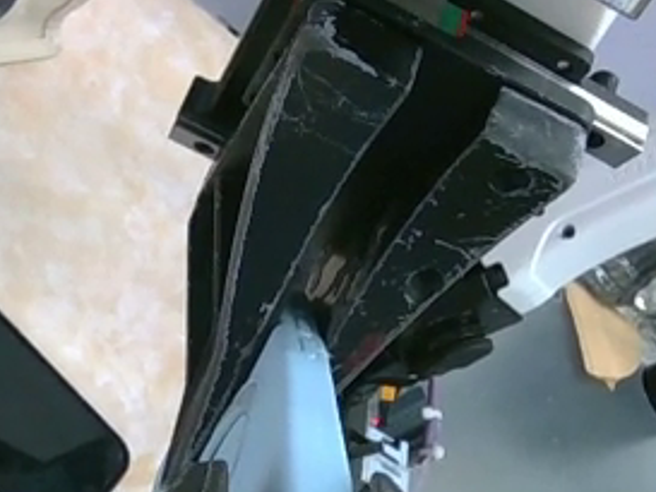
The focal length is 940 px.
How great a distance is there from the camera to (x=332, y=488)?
139mm

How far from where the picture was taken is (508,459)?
717mm

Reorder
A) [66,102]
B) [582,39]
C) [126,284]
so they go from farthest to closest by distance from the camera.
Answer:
1. [66,102]
2. [126,284]
3. [582,39]

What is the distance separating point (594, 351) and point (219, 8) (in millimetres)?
457

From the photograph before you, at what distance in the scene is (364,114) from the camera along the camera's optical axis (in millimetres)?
181

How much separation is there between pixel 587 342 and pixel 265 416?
0.76 meters

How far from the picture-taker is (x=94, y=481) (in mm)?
441

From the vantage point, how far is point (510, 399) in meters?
0.76

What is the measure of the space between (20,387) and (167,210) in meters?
0.18

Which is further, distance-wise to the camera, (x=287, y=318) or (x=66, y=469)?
(x=66, y=469)

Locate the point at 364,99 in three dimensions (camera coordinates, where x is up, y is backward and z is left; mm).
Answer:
(26, -178, -6)

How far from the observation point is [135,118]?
61.3 cm

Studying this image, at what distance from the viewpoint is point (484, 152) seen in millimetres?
180

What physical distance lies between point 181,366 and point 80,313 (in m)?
0.07

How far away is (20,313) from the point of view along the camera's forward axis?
0.47 m

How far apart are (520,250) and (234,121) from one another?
0.29 m

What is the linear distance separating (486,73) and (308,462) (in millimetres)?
81

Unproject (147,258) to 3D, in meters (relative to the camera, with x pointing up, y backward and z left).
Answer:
(-0.008, -0.558, 0.107)

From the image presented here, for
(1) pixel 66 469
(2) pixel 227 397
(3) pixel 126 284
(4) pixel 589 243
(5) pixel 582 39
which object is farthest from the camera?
(3) pixel 126 284

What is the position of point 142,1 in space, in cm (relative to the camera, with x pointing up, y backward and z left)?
(16.9, -67.9, 13.0)

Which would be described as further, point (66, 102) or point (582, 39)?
point (66, 102)

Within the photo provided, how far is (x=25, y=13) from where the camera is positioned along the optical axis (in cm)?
54.7

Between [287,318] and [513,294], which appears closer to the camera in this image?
[287,318]
